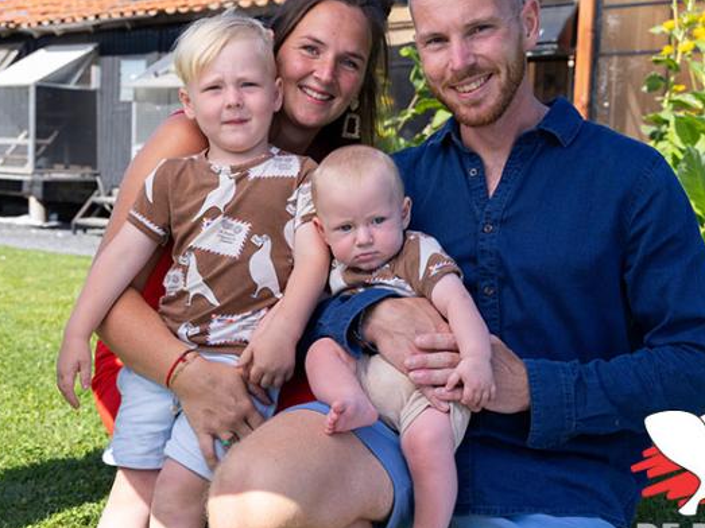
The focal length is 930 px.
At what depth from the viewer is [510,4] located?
2211mm

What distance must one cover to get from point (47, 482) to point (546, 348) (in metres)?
2.32

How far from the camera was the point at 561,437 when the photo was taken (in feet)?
6.61

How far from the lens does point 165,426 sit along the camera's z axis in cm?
231

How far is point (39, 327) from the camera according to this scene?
662 cm

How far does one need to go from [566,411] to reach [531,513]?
0.25 m

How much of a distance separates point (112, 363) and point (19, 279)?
673cm

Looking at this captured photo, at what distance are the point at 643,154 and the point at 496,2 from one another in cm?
49

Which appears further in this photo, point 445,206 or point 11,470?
point 11,470

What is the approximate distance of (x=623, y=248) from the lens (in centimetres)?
207

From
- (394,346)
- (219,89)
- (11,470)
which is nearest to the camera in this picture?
(394,346)

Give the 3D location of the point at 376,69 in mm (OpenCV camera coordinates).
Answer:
(75, -600, 2865)

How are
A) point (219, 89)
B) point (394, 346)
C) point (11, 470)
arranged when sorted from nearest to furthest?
point (394, 346)
point (219, 89)
point (11, 470)

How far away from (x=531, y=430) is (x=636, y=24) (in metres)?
9.77

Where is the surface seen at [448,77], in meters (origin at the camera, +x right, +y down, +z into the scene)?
(0.23, -0.45, 2.22)

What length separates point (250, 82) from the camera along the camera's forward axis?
7.80ft

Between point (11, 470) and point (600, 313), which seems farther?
point (11, 470)

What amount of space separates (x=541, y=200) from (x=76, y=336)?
1.16m

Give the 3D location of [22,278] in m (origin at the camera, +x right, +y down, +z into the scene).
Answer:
(-3.26, 0.14, 9.12)

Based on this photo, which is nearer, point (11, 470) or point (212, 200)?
point (212, 200)

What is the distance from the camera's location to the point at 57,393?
193 inches

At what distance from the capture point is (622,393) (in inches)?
78.2

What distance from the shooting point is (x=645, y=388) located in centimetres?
198
